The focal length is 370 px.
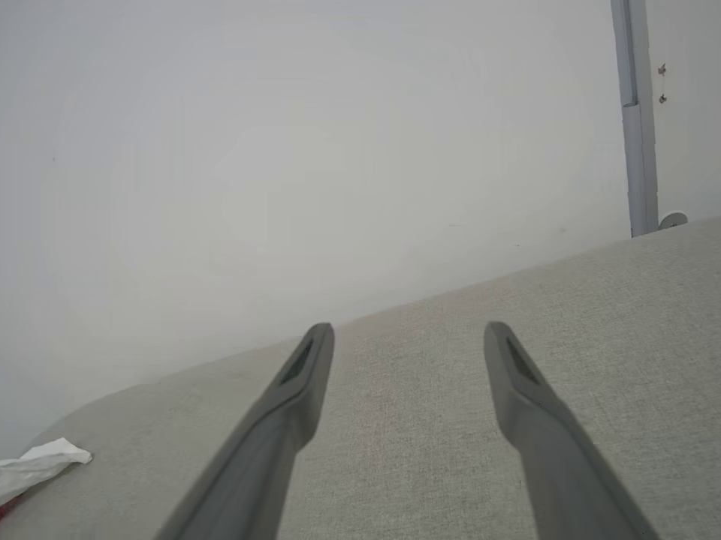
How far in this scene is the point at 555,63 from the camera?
43.3 cm

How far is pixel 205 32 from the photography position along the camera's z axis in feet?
1.559

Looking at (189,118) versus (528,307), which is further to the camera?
(189,118)

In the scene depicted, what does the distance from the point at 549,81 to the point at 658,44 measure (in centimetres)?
16.4

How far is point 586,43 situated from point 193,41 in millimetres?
491

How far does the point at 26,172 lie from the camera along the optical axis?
0.593m

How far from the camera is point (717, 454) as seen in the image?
0.173 m

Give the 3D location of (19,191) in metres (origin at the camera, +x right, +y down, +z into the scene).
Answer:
(-0.530, -0.123, 0.610)

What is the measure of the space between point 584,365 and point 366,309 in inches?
16.07

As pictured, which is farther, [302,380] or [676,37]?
[676,37]

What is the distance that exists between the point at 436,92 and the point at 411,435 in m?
0.409

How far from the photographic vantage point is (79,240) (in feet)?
2.096

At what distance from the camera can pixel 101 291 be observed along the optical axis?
0.683 metres

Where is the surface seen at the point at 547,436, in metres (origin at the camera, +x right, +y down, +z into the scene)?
(0.037, 0.034, 0.070)

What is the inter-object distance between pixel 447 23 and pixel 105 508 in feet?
2.049

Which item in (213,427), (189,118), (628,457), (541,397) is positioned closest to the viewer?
(541,397)

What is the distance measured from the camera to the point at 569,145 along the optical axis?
1.555 ft

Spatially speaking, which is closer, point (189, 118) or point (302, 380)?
point (302, 380)

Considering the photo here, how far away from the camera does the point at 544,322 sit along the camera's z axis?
0.307 metres

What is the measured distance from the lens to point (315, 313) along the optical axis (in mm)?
648

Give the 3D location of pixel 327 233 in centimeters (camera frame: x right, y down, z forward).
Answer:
(-4.9, -5.6, 57.9)

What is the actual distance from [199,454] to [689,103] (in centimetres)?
74.0

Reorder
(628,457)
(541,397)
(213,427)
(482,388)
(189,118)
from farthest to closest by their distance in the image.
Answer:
(189,118) > (213,427) > (482,388) > (628,457) > (541,397)
